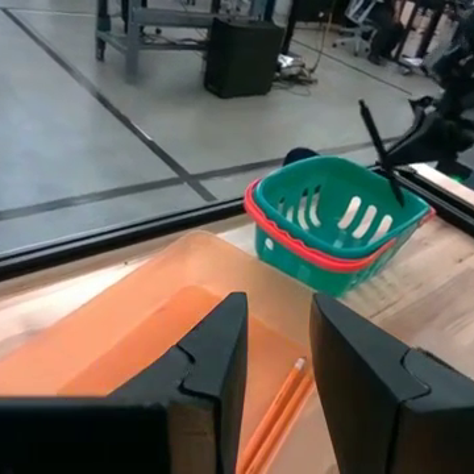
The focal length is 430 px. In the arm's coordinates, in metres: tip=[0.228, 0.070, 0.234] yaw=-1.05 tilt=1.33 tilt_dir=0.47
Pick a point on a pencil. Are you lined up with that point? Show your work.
Pencil: pixel (286, 393)
Where the gripper would land if lowered straight down: below the image
Offset right in the image ≈ 0.078 m
Offset up in the image ≈ 0.160 m
Image right, in the arm's axes = (cos(yaw), sin(yaw)) = (cos(-1.05), sin(-1.05)) = (0.498, -0.867)
Image up, in the arm's axes = (-sin(yaw), cos(yaw)) = (0.867, 0.498)
Move = offset right × image right + offset up × image up = 0.078 × (0.498, -0.867) + 0.160 × (0.867, 0.498) = (0.178, 0.012) m
Goal = tip + move = (0.228, 0.070) + (0.178, 0.012) = (0.406, 0.082) m
Length of the move = √(0.178² + 0.012²) = 0.178 m
Lined up (within 0.02 m)? 0.178 ≥ 0.02, so no
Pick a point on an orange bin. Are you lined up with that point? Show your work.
Orange bin: pixel (92, 350)
Where the gripper would land if lowered straight down: below the image
Offset right in the image ≈ -0.096 m
Offset up in the image ≈ 0.170 m
Image right, in the arm's axes = (cos(yaw), sin(yaw)) = (cos(-1.05), sin(-1.05)) = (0.498, -0.867)
Image up, in the arm's axes = (-sin(yaw), cos(yaw)) = (0.867, 0.498)
Move = offset right × image right + offset up × image up = -0.096 × (0.498, -0.867) + 0.170 × (0.867, 0.498) = (0.100, 0.168) m
Goal = tip + move = (0.228, 0.070) + (0.100, 0.168) = (0.328, 0.238) m
Length of the move = √(0.100² + 0.168²) = 0.196 m
Lined up (within 0.02 m)? 0.196 ≥ 0.02, so no
